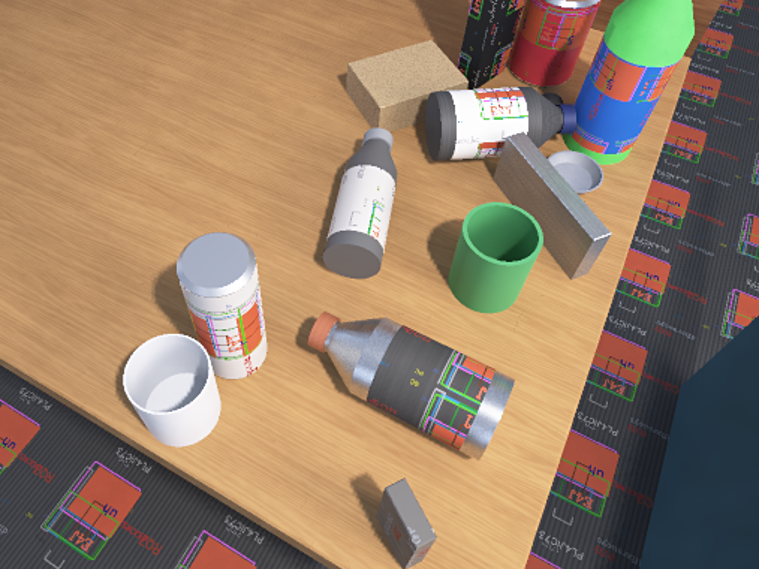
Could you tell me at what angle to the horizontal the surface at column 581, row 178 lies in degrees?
1
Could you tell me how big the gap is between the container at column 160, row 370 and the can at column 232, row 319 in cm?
0.5
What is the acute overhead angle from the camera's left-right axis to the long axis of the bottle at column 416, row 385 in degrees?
27
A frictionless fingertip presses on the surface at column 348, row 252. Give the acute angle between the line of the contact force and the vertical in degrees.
89
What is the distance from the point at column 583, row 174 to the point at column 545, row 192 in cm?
10.7
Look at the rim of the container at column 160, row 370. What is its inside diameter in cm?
5.8
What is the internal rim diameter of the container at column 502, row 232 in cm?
5.7
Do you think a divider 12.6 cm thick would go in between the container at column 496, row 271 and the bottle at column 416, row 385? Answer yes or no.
no
